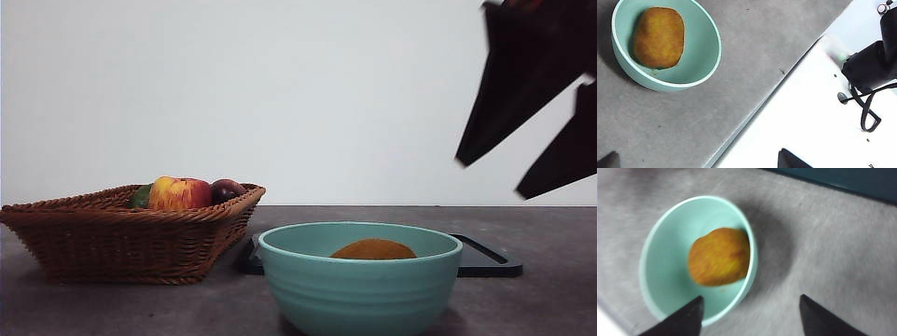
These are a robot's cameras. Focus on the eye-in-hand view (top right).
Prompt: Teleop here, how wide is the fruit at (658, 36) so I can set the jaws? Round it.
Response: 6cm

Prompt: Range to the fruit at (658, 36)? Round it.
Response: 35cm

